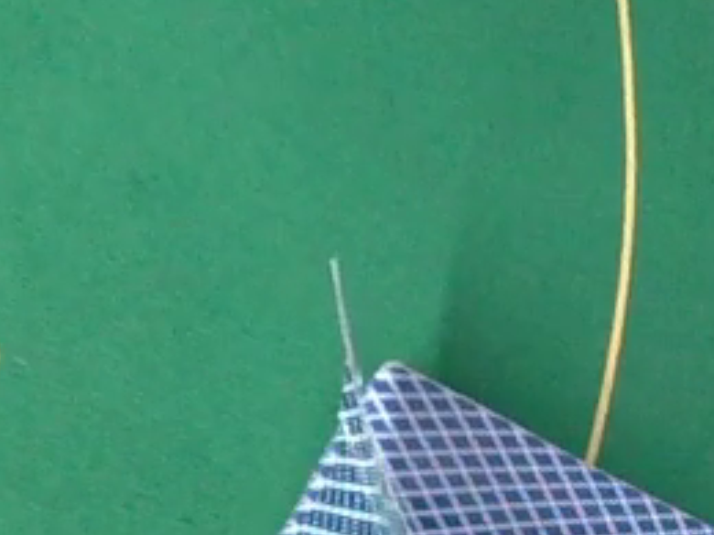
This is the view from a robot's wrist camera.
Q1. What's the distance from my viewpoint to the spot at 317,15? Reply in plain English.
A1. About 17.2 cm.

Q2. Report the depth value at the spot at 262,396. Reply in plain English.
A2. Estimated at 16.8 cm.

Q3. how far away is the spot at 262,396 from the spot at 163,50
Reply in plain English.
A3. Roughly 5.5 cm.

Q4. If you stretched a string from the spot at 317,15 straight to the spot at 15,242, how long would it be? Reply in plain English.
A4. About 5.8 cm apart.

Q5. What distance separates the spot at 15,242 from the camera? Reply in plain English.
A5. Maybe 16.3 cm.

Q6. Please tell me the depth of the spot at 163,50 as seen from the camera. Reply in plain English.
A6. It's 16.8 cm away.

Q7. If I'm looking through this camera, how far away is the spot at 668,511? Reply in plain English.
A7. About 17.2 cm.

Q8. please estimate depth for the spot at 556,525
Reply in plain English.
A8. Around 16.7 cm.

